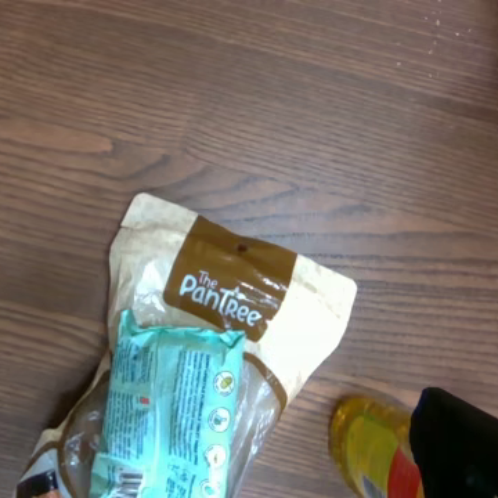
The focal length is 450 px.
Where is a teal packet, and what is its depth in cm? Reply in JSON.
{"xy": [169, 419], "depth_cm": 24.1}
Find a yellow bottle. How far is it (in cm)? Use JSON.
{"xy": [370, 443], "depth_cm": 25.4}
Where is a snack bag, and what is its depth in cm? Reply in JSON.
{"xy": [201, 277], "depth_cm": 27.0}
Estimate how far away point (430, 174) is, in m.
0.320
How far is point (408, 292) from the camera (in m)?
0.314
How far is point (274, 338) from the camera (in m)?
0.271
